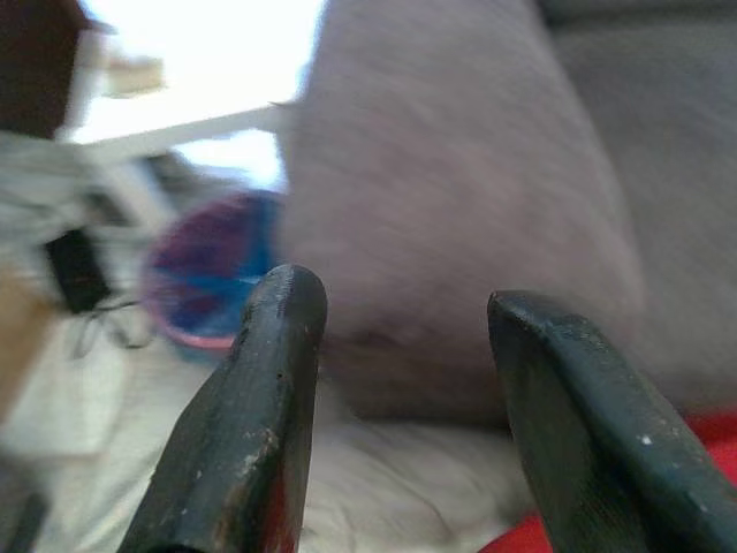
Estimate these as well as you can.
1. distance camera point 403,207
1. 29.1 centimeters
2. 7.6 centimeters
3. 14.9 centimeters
1.
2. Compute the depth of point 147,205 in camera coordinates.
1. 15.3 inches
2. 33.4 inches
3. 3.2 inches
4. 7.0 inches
2.
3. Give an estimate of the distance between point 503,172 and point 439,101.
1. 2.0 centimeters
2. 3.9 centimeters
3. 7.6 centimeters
3.
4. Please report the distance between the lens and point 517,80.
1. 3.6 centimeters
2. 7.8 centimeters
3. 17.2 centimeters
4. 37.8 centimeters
4.
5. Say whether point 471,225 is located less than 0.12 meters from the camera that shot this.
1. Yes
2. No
2.
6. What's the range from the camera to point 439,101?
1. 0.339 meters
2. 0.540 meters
1.
